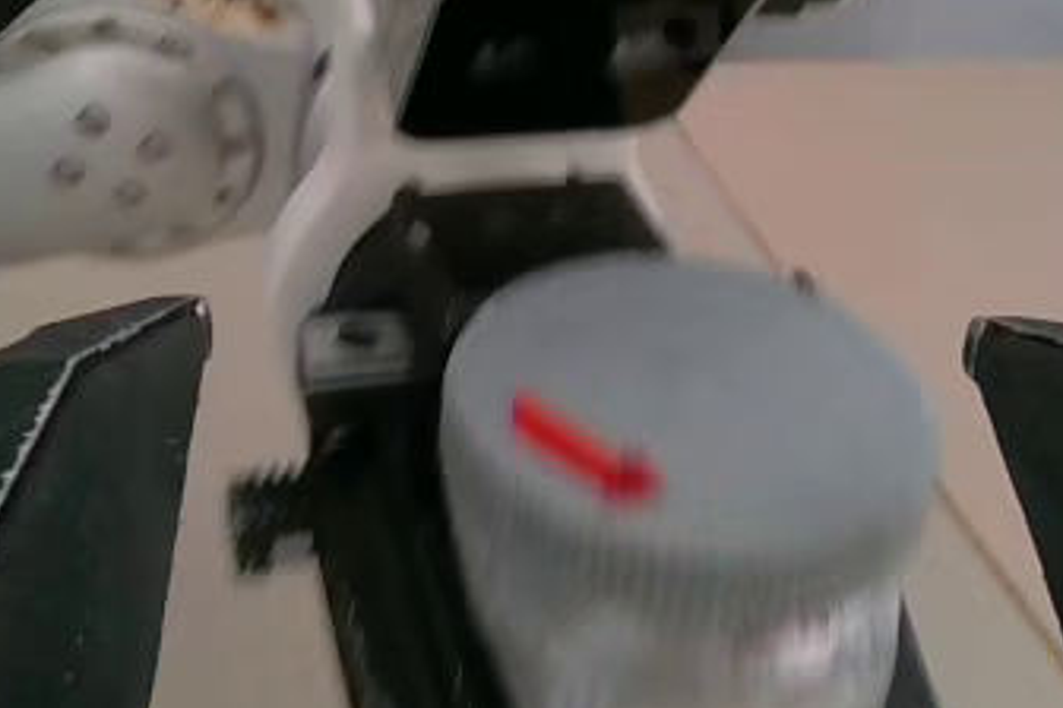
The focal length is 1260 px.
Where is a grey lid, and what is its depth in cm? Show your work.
Position in the image: (786, 434)
Endpoints: (445, 407), (934, 468)
Apparent size = sqrt((934 - 445)**2 + (468 - 407)**2) = 493 px
Real size ~ 4.3 cm
Depth = focal length * real size / apparent size = 1260 * 4.3 / 493 = 11.0 cm
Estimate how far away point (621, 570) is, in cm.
9.9
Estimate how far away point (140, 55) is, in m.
0.212
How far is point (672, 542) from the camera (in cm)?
9.8
